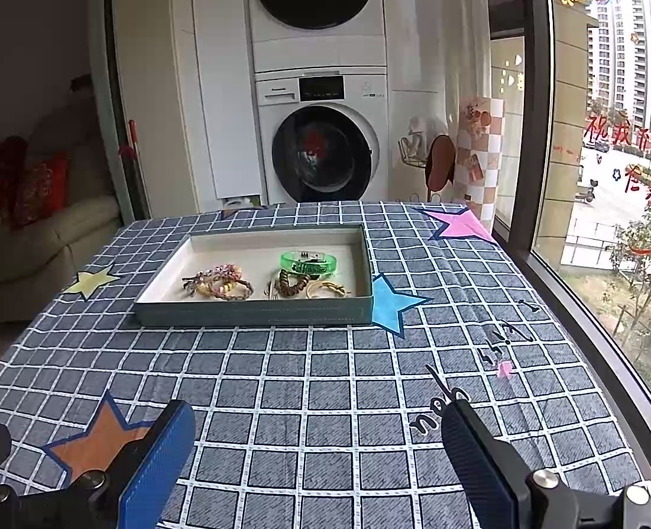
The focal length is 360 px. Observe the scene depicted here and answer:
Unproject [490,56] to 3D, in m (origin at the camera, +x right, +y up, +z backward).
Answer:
(0.680, 0.887, -1.227)

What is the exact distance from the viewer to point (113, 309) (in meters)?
0.46

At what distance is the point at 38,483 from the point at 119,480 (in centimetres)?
29.3

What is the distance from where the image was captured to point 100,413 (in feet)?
0.95

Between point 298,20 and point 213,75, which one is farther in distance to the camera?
point 213,75

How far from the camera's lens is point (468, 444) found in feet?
0.28

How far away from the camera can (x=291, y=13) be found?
1318mm

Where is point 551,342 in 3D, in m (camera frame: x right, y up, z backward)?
(0.257, -0.081, -0.347)

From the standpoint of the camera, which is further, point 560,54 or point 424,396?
point 560,54

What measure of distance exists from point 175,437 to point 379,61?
1687 mm

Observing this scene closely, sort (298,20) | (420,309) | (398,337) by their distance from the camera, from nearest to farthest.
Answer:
(398,337) < (420,309) < (298,20)

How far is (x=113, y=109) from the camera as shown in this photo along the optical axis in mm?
1237

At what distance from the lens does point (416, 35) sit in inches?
55.31

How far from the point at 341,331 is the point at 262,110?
1426 millimetres

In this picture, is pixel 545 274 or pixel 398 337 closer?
pixel 398 337

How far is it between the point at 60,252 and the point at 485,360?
4.493 feet

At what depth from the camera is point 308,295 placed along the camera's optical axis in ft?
1.42

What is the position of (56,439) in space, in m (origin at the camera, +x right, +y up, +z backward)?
(-0.266, -0.163, -0.253)

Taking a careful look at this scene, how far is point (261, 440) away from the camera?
0.883ft

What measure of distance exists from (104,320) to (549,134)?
144.6cm

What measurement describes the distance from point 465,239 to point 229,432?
492 mm

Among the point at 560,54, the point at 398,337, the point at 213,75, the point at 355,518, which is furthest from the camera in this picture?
the point at 213,75

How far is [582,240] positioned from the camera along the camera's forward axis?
1.14m
